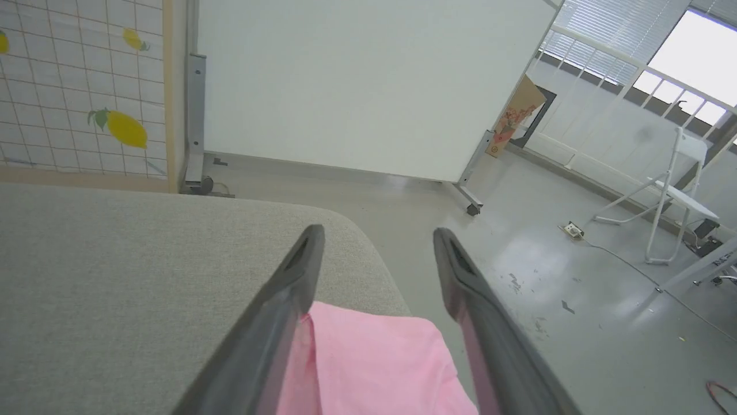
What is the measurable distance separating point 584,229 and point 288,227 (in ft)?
6.127

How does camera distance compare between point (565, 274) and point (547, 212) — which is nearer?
point (565, 274)

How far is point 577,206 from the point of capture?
1.917 metres

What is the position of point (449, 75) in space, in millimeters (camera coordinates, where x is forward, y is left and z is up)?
(1047, -302, 481)

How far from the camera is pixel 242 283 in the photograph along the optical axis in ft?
0.879

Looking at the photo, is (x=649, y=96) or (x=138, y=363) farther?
(x=649, y=96)

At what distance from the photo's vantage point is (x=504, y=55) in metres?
1.067

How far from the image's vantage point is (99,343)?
18.5 centimetres

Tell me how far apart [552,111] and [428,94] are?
6.980 feet

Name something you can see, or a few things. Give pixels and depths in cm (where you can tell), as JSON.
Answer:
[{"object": "grey floor", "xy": [547, 277], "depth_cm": 112.7}, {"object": "pink garment", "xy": [374, 363]}, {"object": "white folding chair", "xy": [673, 195], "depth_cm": 142.5}]

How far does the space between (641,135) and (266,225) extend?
3.025 meters

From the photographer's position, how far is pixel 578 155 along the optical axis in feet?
8.193

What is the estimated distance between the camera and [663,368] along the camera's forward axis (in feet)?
2.932

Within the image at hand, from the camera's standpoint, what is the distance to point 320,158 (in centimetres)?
109.4

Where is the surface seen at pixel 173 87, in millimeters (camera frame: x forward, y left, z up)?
(656, 459, 278)

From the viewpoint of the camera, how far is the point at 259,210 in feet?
1.234

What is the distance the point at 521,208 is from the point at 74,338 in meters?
1.786

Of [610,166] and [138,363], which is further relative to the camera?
[610,166]
